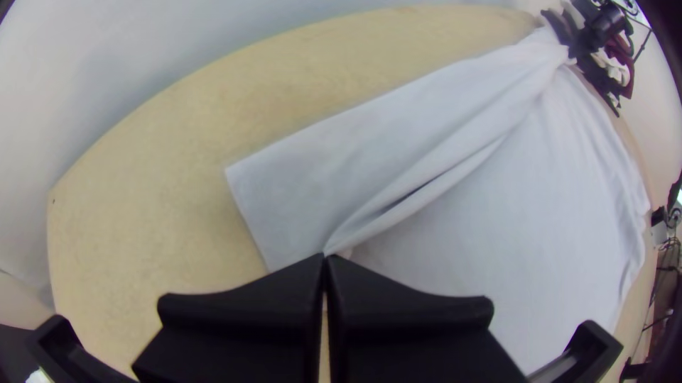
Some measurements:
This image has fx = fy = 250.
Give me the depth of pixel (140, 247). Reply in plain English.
The camera depth at pixel (140, 247) is 15.3 centimeters.
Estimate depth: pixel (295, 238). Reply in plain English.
Pixel (295, 238) is at a depth of 14.6 centimeters.
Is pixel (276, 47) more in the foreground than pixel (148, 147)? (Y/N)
N.
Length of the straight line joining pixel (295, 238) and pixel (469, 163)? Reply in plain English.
The actual distance between pixel (295, 238) and pixel (469, 163) is close to 13.9 centimeters.
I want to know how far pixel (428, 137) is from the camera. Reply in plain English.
The z-distance from the camera to pixel (428, 137) is 16.9 centimeters.
